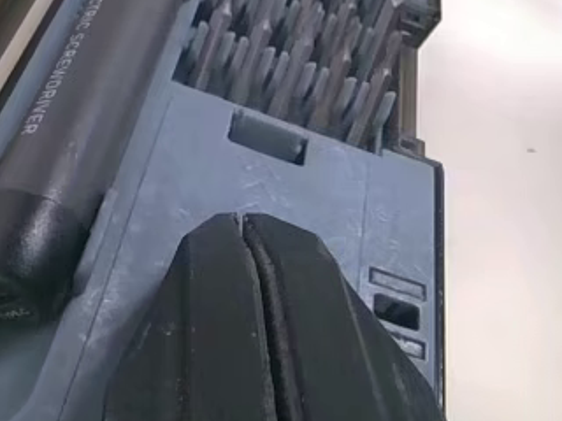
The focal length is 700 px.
pixel (53, 321) vs pixel (259, 135) nearer camera: pixel (53, 321)
measured depth of the screwdriver handle at (88, 93): 10.6 cm
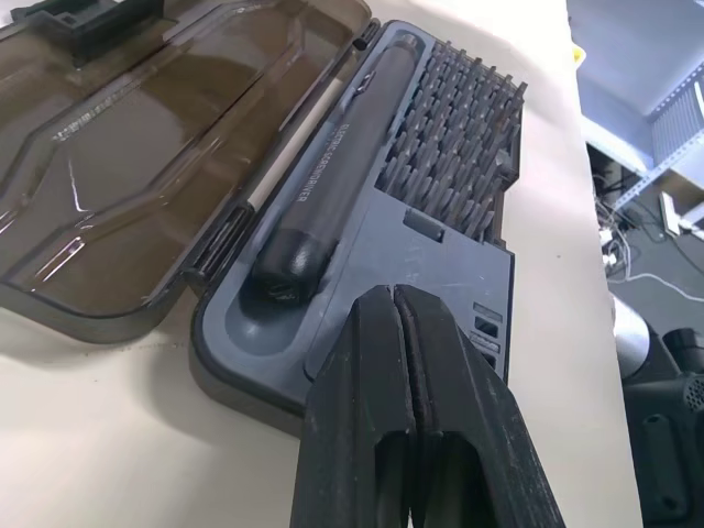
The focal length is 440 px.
pixel (408, 344) vs the screwdriver handle at (336, 172) nearer camera: pixel (408, 344)
measured depth of pixel (100, 287): 9.4 cm
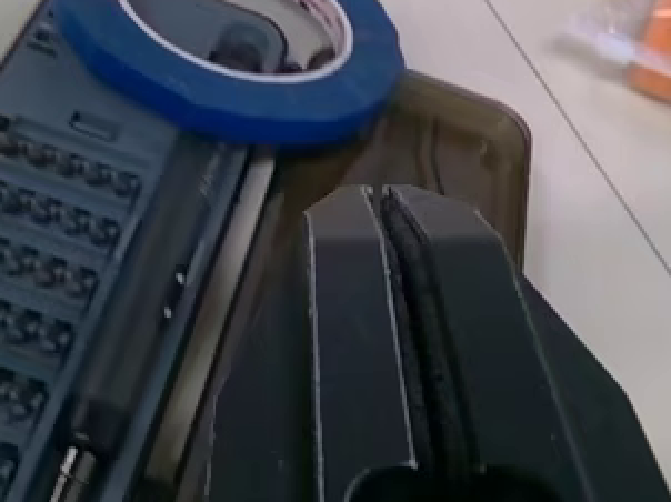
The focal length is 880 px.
the lid at (445, 138) vs pixel (392, 300) nearer camera: pixel (392, 300)
measured depth of the blue tape roll at (223, 25): 27.3 cm
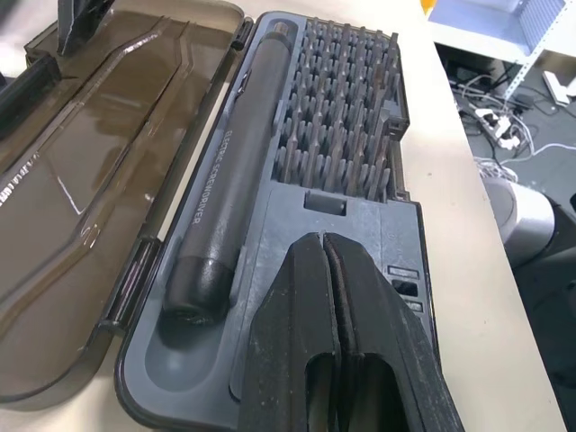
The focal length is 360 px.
the dark screwdriver handle at (231, 181) vs pixel (544, 238) nearer camera: the dark screwdriver handle at (231, 181)
measured depth of pixel (435, 283): 11.6 cm
